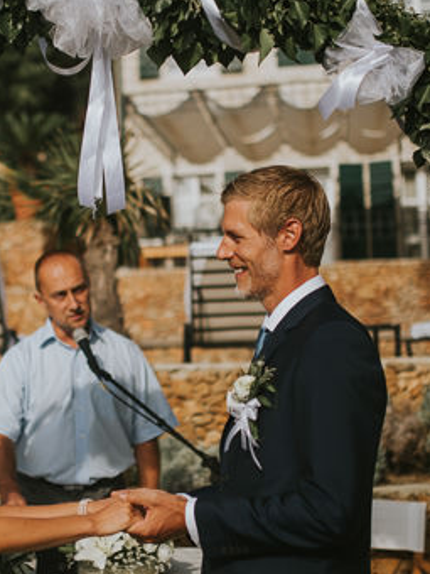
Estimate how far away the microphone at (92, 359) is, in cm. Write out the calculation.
Opposite edges: (79, 328), (102, 381)
True span across the view ≈ 21.9 cm
Apparent span = √((102 − 79)² + (381 − 328)²) = 58 px
Focal length ≈ 930 px
Depth = focal length × true span / apparent span = 930 × 21.9 / 58 = 351.2 cm
